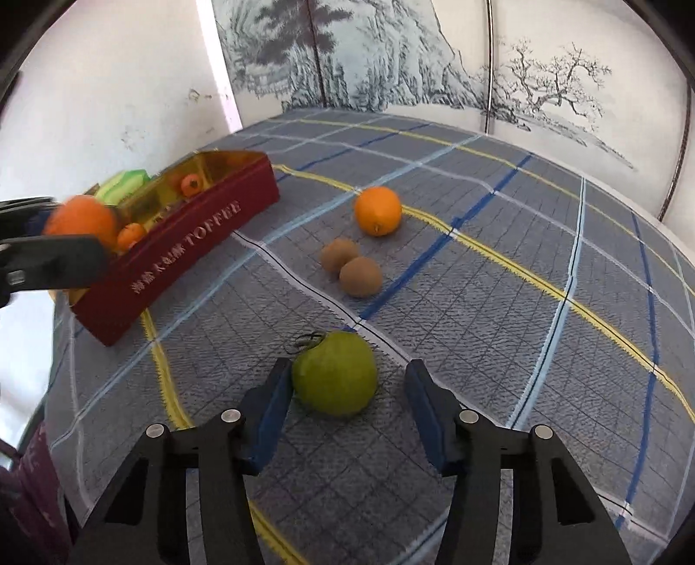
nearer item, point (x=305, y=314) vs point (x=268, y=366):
point (x=268, y=366)
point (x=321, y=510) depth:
8.9 cm
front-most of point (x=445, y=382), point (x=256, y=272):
point (x=445, y=382)
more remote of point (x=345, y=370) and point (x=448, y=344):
point (x=448, y=344)
